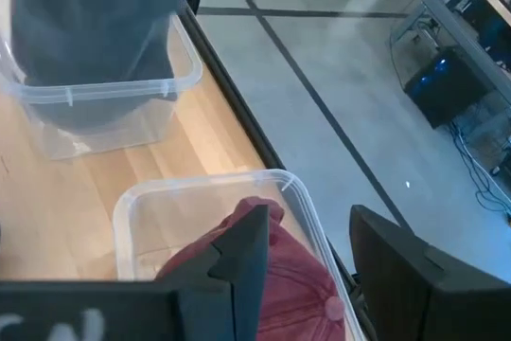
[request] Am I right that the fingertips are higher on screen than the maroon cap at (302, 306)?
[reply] Yes.
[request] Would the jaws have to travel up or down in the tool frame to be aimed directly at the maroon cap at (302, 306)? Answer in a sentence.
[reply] In the end effector's frame, the vertical direction toward the maroon cap at (302, 306) is down.
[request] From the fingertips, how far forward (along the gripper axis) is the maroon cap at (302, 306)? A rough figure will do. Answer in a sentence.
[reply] Depth-wise, along the approach, the maroon cap at (302, 306) lies in front of the fingers by 9 cm.
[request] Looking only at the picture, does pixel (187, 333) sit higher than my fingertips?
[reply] No.
